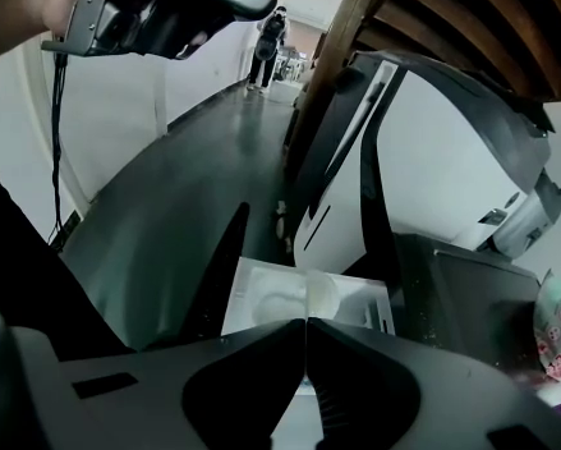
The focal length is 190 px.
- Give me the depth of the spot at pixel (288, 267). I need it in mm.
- 182 mm
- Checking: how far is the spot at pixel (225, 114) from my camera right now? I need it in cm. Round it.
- 222 cm
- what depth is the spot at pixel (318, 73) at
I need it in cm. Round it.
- 106 cm
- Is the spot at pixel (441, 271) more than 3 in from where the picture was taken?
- yes
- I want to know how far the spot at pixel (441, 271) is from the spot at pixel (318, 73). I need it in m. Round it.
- 1.38 m
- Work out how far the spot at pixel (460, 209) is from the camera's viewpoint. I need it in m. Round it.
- 0.30 m
